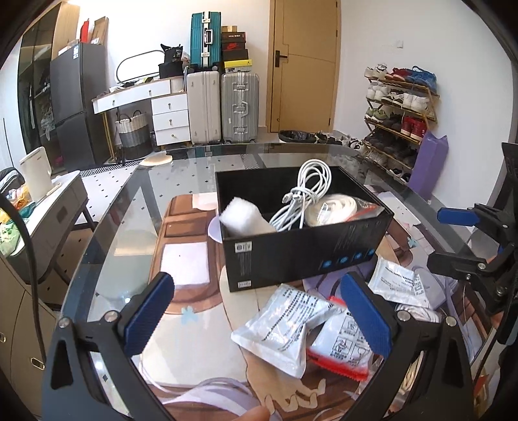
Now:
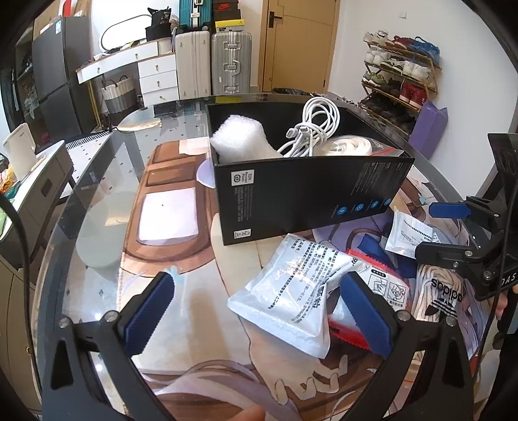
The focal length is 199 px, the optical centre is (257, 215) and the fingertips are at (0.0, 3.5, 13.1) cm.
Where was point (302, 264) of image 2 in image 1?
[290, 308]
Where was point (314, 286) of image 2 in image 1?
[298, 325]
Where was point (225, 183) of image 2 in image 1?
[230, 250]
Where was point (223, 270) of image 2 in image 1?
[229, 311]
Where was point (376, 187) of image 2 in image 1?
[357, 243]
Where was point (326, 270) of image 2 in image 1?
[308, 313]
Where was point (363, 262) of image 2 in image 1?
[339, 307]
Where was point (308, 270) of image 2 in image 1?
[294, 313]
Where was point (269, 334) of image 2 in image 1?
[261, 359]
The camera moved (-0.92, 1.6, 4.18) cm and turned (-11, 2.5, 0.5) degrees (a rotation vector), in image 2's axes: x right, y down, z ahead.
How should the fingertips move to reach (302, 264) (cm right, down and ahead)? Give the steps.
Same point in image 1: (290, 308)
Lens distortion: small
Without the rotation = (290, 308) rotated by (11, -2.5, -0.5) degrees = (280, 264)
Parallax in x = 280 - 302 = -22 px
Pixels from centre = 280 - 257 = 23 px
Depth = (focal length × move right - pixels from centre × move ahead) / parallax = (199 × (-0.92) - 23 × 4.18) / (-22) = (-183.08 - 96.14) / (-22) = -279.22 / (-22) = 12.7 cm
Right of the camera ≈ 3.0 cm
Down from the camera ≈ 3.3 cm
From the fingertips = (right, down, depth) - fingertips = (3.0, 3.3, 12.7) - (0.0, 3.5, 13.1) = (3.0, -0.2, -0.4) cm
Between the fingers? maybe
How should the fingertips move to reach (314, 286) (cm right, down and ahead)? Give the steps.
Same point in image 1: (298, 325)
Lens distortion: significant, but it mostly cancels in the depth
Without the rotation = (298, 325) rotated by (11, -2.5, -0.5) degrees = (287, 278)
Parallax in x = 287 - 314 = -27 px
Pixels from centre = 287 - 257 = 30 px
Depth = (focal length × move right - pixels from centre × move ahead) / parallax = (199 × (-0.92) - 30 × 4.18) / (-27) = (-183.08 - 125.4) / (-27) = -308.48 / (-27) = 11.4 cm
Right of the camera ≈ 3.5 cm
Down from the camera ≈ 4.4 cm
From the fingertips = (right, down, depth) - fingertips = (3.5, 4.4, 11.4) - (0.0, 3.5, 13.1) = (3.5, 0.9, -1.7) cm
Between the fingers? maybe
